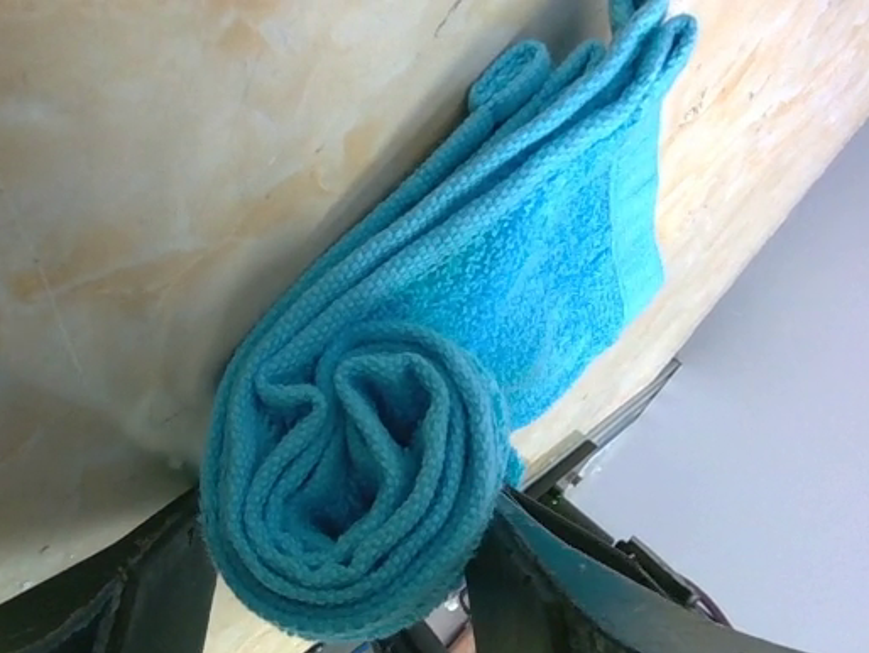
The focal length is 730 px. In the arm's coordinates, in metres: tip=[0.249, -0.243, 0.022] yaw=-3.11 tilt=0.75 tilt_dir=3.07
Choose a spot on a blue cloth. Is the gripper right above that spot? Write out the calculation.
Blue cloth: pixel (443, 305)
Spot straight below the gripper: (272, 443)
Error right in the image ≈ 0.029 m
Error up in the image ≈ 0.035 m
Image right, in the arm's axes = (cos(yaw), sin(yaw)) = (cos(-3.11), sin(-3.11)) = (-1.000, -0.032)
Image up, in the arm's axes = (-sin(yaw), cos(yaw)) = (0.032, -1.000)
Move = error right × image right + error up × image up = 0.029 × (-1.000, -0.032) + 0.035 × (0.032, -1.000) = (-0.028, -0.036) m
Goal = tip + move = (0.249, -0.243) + (-0.028, -0.036) = (0.221, -0.279) m
Distance to move = √((-0.028)² + (-0.036)²) = 0.046 m
Lined up (within 0.02 m)? 0.046 ≥ 0.02, so no
